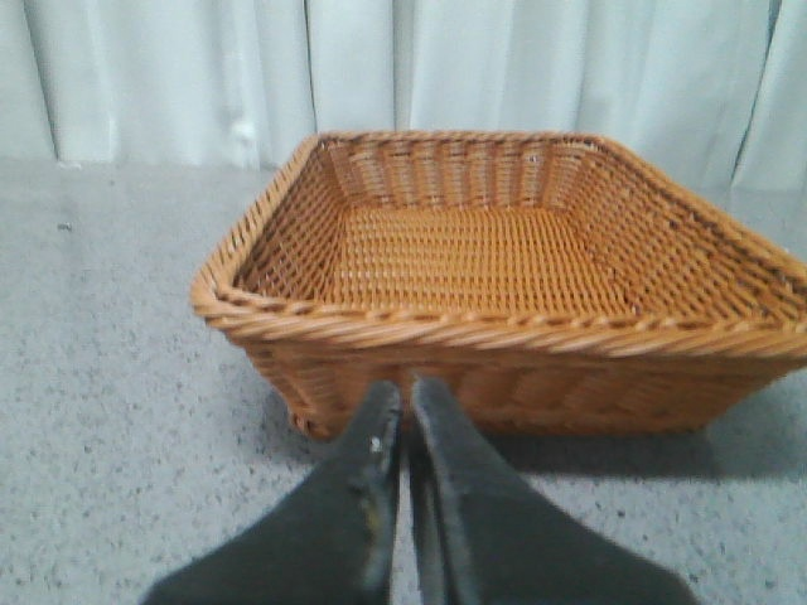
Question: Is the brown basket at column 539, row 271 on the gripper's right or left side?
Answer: I'd say right.

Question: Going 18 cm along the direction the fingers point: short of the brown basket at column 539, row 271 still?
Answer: yes

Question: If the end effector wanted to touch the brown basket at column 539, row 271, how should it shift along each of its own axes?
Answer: Move 8.9 cm to the right, 6.2 cm down and 26.9 cm forward.

